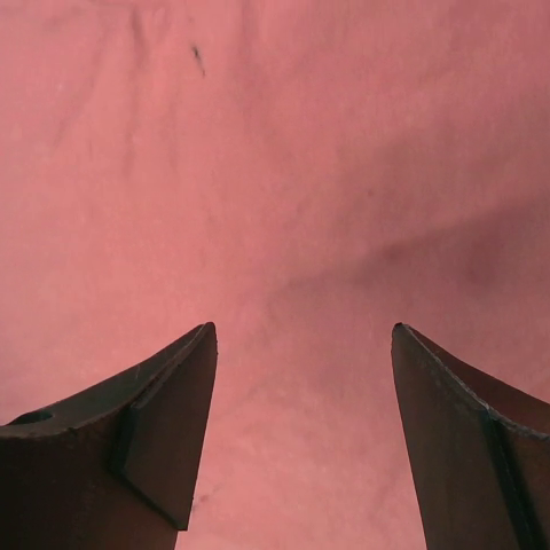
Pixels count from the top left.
Query: How far should I advance the hand so its fingertips are level with the dusty-red t-shirt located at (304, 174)?
A: 44 mm
B: 72 mm
Result: B
